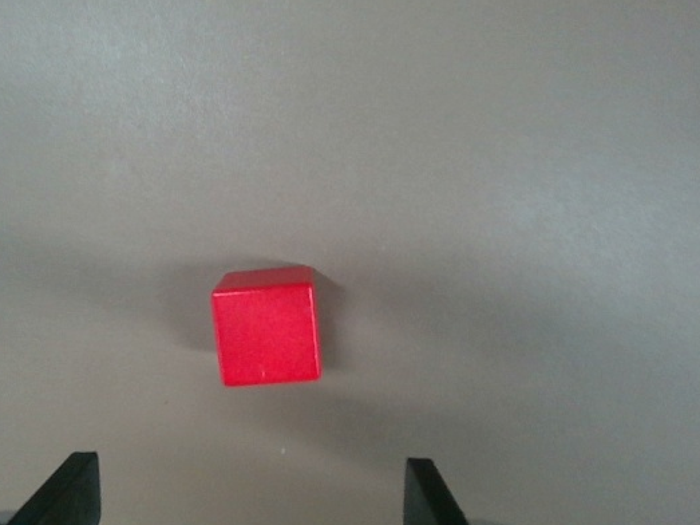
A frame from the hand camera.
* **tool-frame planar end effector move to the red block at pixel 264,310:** right 0 mm and up 47 mm
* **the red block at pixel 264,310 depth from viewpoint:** 243 mm
